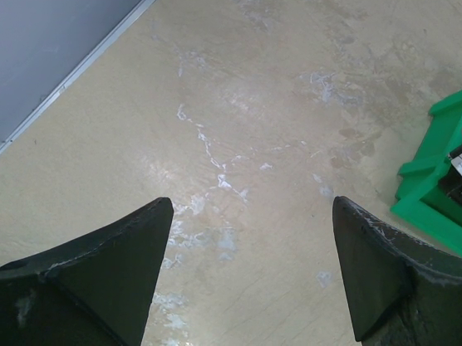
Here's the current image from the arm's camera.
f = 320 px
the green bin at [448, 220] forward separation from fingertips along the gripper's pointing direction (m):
0.089
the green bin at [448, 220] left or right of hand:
right
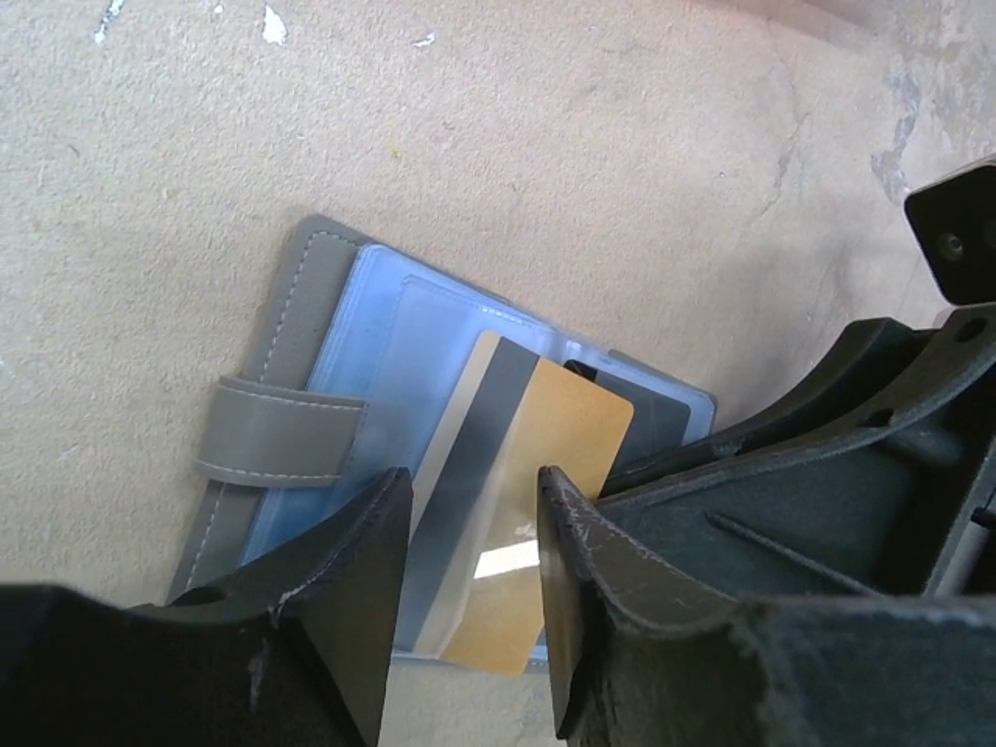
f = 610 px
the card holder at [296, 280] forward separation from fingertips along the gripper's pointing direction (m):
0.027
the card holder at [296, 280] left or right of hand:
left
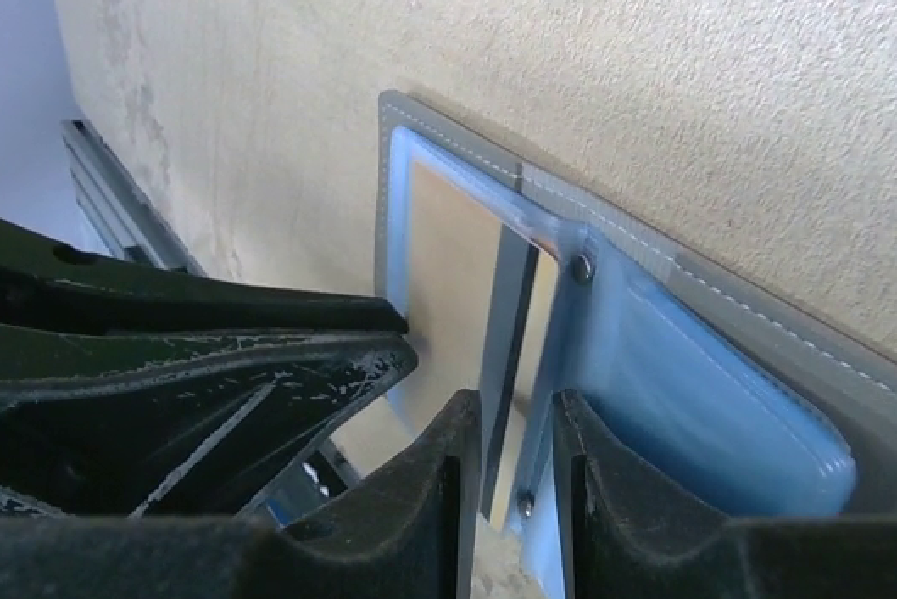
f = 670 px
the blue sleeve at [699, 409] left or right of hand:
right
